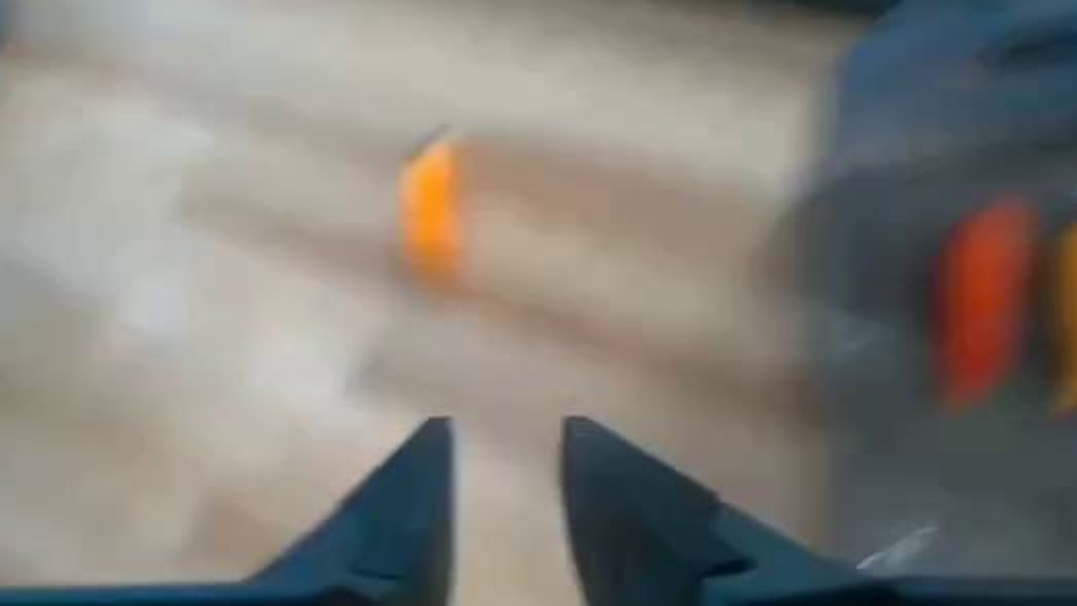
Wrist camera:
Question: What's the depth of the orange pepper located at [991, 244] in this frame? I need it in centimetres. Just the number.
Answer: 20.7

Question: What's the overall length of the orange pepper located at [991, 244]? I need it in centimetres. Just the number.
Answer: 6.6

